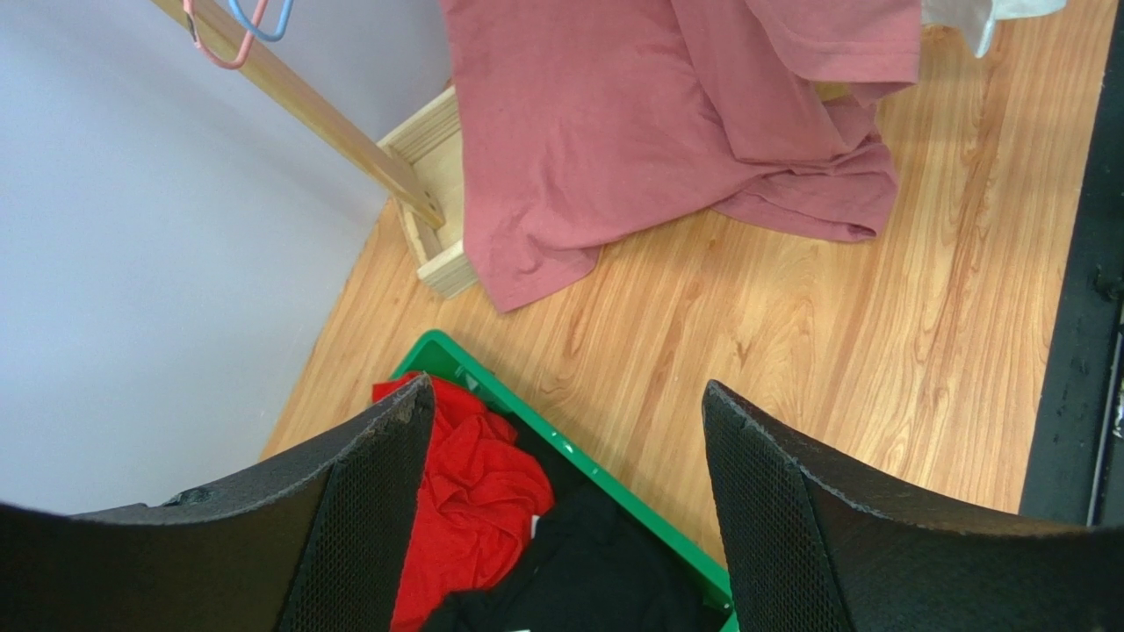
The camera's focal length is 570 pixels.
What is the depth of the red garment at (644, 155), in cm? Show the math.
True size ≈ 40.3 cm
Edges: (463, 155), (889, 155)
Apparent size = 889 - 463 = 426 px
Depth = focal length * true size / apparent size = 570 * 40.3 / 426 = 53.9 cm
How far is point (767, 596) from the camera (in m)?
0.100
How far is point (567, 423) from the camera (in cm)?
52.9
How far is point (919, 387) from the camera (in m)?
0.422
